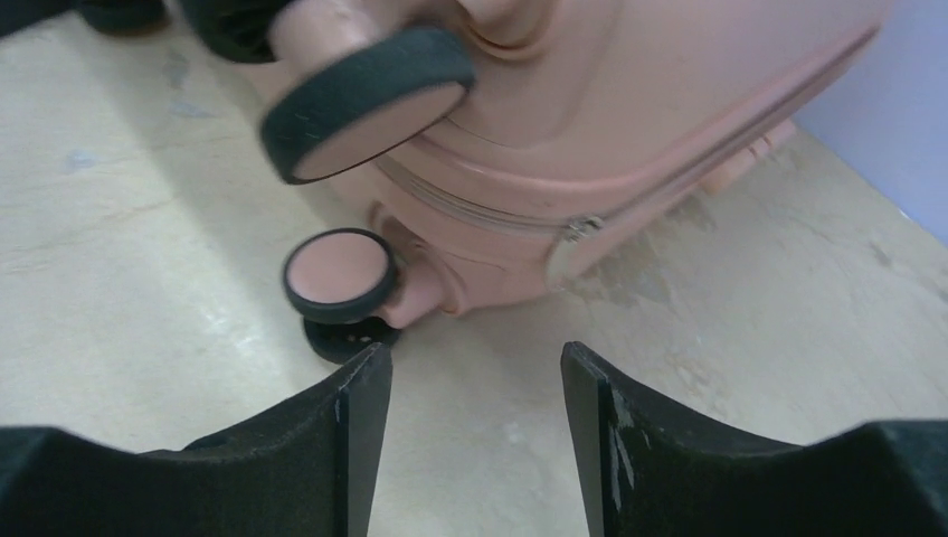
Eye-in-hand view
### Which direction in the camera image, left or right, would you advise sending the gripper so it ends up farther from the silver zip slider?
Left.

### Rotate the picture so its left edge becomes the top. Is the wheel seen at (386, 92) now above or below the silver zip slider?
Above.

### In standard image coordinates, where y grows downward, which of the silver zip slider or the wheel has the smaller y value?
The wheel.

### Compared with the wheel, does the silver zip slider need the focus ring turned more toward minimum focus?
No.

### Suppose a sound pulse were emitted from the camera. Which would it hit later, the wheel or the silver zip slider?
The silver zip slider.

